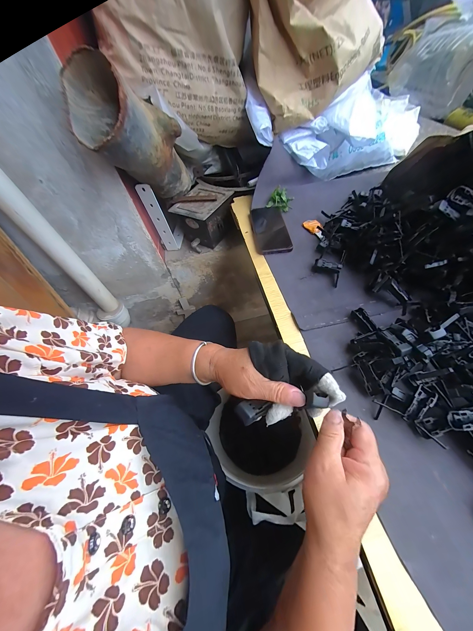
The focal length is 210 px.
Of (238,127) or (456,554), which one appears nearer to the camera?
(456,554)

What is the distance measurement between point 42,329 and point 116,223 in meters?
0.388

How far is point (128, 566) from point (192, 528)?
55 mm

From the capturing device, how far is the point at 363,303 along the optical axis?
1.270 ft

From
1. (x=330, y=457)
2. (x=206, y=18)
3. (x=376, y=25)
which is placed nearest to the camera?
(x=330, y=457)

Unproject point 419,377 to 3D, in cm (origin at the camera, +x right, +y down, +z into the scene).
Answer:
(25.1, 8.4, 29.4)

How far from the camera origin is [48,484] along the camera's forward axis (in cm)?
15.9

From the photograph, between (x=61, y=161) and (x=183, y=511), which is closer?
(x=183, y=511)

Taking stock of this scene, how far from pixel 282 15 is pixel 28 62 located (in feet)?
1.459

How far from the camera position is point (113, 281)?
0.648 meters

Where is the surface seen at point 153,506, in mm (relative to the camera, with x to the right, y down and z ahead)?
(-80, 184, 207)

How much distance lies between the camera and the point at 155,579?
0.580 ft

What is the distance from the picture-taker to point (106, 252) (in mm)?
568

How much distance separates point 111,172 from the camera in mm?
419

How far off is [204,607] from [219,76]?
0.801 metres

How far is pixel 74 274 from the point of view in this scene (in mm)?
546

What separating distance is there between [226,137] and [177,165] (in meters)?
0.167

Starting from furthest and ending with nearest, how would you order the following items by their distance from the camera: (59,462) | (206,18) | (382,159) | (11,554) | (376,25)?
(382,159) > (376,25) > (206,18) > (59,462) > (11,554)

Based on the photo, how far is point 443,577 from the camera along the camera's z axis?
203 mm

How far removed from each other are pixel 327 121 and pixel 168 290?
66.1cm

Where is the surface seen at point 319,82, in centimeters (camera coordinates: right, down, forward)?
(19.2, -53.8, 49.7)

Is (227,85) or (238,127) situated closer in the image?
(227,85)

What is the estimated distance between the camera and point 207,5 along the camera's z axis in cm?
37.0
